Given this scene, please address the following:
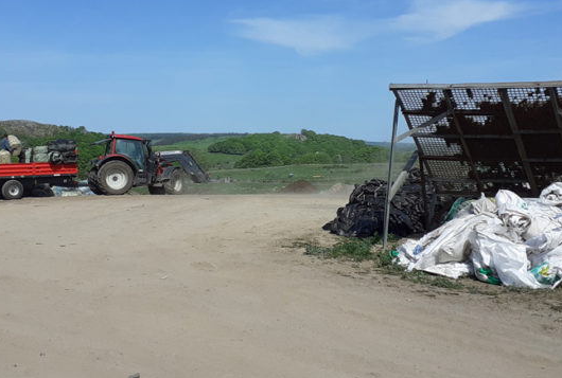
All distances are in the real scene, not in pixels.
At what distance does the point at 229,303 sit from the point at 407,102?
4882 mm

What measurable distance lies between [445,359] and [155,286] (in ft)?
12.0

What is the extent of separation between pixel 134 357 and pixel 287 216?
10.2 metres

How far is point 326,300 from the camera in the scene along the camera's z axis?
763cm

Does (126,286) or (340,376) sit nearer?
(340,376)

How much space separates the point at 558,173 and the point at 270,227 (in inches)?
208

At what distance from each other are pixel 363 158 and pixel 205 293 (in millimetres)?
26974

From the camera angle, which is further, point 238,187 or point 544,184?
point 238,187

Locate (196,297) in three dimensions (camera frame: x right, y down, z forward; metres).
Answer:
(-0.86, 1.10, 7.63)

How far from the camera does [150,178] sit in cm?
2360

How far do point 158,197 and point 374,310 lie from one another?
14.2 metres

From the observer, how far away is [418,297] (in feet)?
26.0

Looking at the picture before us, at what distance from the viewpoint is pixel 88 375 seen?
5.05m

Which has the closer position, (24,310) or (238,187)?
(24,310)

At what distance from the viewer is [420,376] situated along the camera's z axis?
17.0ft

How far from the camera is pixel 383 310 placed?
7.19 metres

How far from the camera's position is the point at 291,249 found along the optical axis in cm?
1132

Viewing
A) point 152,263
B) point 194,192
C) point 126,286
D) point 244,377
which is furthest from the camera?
point 194,192

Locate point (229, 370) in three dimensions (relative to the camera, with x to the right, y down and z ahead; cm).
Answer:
(-36, 125, 520)

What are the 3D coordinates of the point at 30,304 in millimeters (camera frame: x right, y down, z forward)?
(-2425, 1117, 7176)

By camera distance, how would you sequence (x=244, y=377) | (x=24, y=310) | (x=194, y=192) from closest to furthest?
1. (x=244, y=377)
2. (x=24, y=310)
3. (x=194, y=192)

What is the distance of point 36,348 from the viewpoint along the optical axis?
5637mm

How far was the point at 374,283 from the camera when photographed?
340 inches
